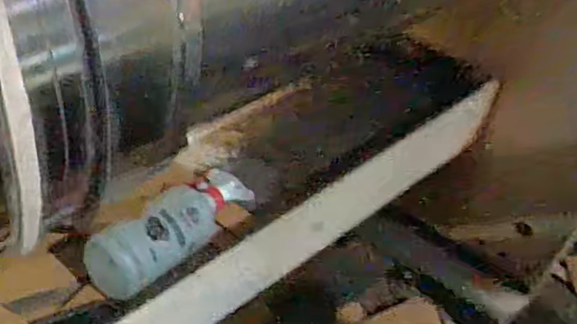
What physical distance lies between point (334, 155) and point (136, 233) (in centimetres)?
27.2

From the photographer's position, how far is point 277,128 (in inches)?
29.23

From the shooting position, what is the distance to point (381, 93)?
2.211 feet

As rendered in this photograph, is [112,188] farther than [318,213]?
No

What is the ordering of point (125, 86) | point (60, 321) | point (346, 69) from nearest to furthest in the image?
point (125, 86)
point (60, 321)
point (346, 69)

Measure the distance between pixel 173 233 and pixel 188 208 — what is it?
3.8cm

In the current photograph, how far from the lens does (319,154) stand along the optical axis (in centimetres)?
71.6

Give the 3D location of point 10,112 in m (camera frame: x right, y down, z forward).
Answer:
(-0.110, -0.021, 0.221)

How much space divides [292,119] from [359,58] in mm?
105

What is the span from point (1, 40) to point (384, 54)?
51.3cm

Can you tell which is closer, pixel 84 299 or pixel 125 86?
pixel 125 86

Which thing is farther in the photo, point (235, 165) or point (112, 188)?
point (235, 165)

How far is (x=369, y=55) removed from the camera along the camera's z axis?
685mm

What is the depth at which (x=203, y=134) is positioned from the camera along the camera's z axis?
2.541 feet

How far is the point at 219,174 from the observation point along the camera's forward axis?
68.1 centimetres

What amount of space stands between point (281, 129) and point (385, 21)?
16.5 centimetres

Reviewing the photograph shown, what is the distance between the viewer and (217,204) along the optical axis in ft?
2.082

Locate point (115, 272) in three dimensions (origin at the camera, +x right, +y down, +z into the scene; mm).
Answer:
(-156, 100, 513)

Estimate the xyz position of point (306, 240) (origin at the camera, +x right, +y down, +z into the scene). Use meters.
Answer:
(0.021, 0.095, 0.720)

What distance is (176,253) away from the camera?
553 millimetres

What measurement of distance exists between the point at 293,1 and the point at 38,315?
1.530ft

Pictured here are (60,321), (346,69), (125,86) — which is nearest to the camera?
(125,86)

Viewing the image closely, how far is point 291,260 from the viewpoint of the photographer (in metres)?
0.721
